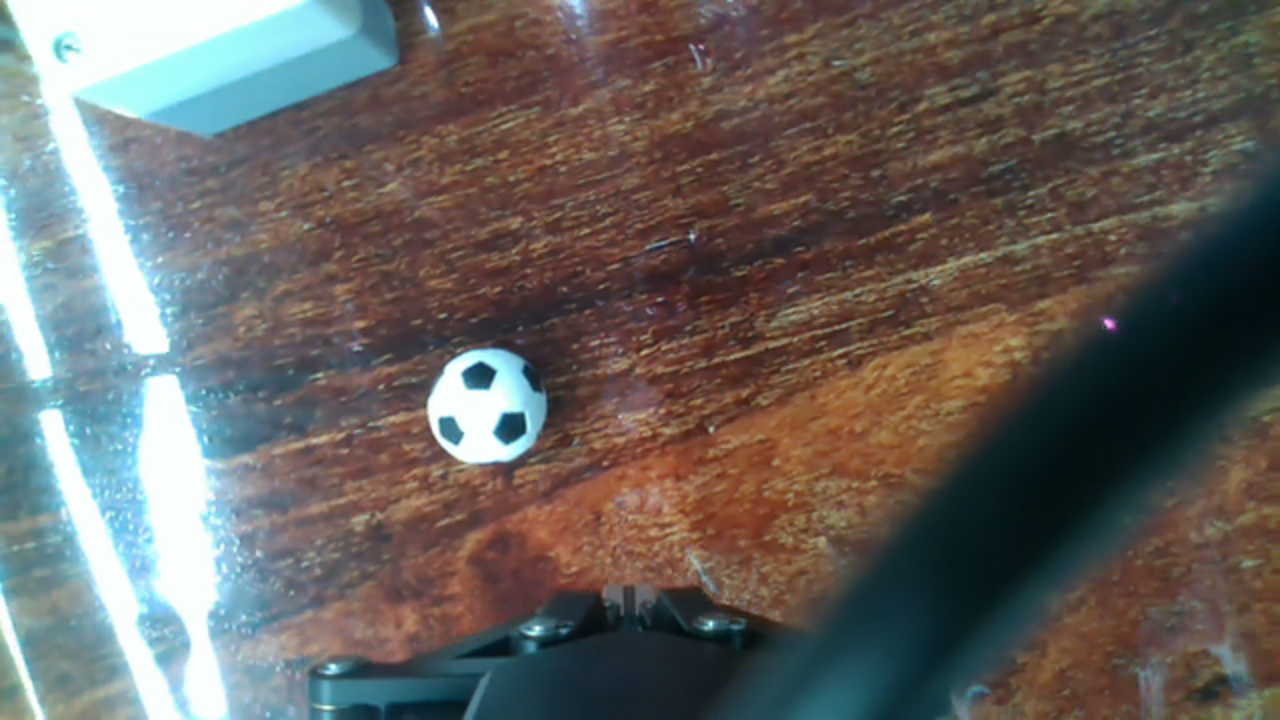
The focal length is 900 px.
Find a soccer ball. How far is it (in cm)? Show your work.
Pixel: (487, 403)
Edge pixels: (462, 458), (514, 354)
Apparent span = sqrt((514 - 462)^2 + (458 - 354)^2) = 116 px
Actual span ≈ 3.4 cm
Depth = focal length * actual span / apparent span = 900 * 3.4 / 116 = 26.4 cm
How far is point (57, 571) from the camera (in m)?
0.302
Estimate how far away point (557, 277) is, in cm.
29.3
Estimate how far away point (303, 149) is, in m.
0.291
